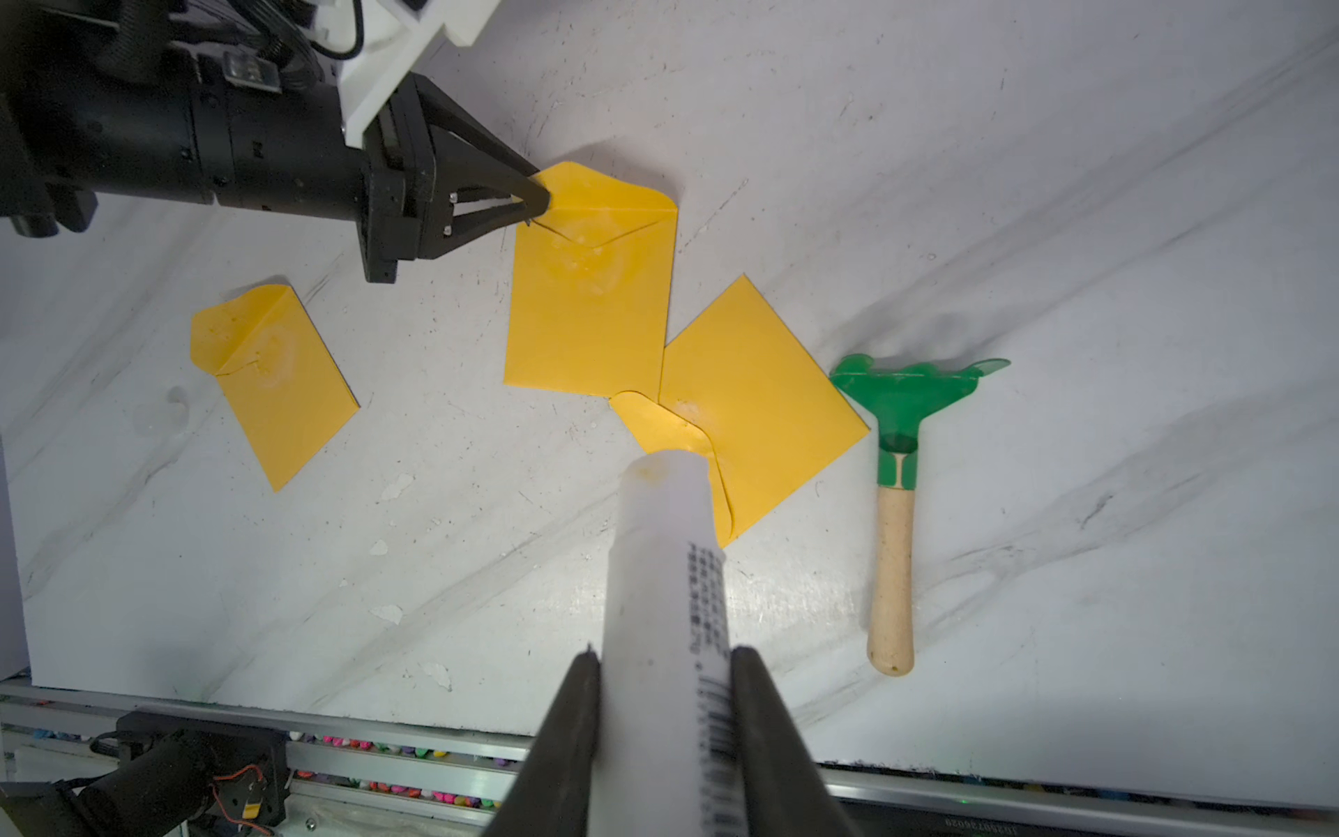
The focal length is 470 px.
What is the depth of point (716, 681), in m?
0.081
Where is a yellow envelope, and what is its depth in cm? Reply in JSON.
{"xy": [761, 390], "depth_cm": 27.5}
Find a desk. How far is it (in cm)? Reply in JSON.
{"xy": [1086, 216], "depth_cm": 23.0}
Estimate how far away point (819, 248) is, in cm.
26.4
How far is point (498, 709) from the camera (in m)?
0.334
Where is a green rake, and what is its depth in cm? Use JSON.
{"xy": [897, 407], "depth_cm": 25.2}
